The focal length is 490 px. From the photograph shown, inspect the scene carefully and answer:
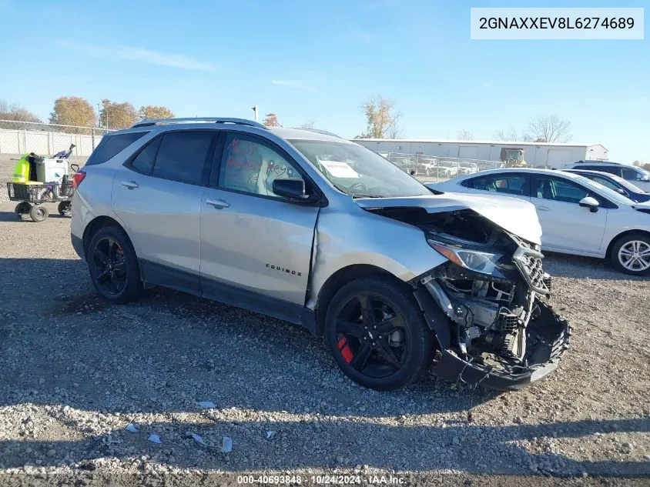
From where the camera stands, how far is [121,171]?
524 centimetres

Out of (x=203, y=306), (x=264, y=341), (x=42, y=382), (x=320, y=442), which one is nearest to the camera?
(x=320, y=442)

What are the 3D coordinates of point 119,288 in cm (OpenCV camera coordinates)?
(-219, 49, 529)

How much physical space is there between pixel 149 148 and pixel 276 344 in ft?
8.06

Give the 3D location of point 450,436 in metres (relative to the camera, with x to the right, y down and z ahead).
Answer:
(0.80, 1.23, 3.15)

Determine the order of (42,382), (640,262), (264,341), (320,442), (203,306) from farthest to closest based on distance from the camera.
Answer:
(640,262), (203,306), (264,341), (42,382), (320,442)

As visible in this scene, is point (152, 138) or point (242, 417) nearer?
point (242, 417)

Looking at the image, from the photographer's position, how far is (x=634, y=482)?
274cm

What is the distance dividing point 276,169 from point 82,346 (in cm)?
225

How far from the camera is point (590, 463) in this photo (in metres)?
2.90

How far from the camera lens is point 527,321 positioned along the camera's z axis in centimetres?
359

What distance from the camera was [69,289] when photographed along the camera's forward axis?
5.82 m

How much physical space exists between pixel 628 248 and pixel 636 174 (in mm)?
14096

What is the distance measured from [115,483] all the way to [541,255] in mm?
3165

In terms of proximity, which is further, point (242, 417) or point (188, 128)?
point (188, 128)

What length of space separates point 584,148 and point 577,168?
3902cm

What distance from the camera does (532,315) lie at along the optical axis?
4.19m

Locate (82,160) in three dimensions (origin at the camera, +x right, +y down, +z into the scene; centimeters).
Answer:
(-1428, -491, 2918)

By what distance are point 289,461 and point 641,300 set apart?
5558mm

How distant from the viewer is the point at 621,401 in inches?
144

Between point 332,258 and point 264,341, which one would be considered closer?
point 332,258

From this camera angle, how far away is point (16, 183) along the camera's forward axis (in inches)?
397

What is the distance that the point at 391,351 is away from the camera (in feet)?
11.7
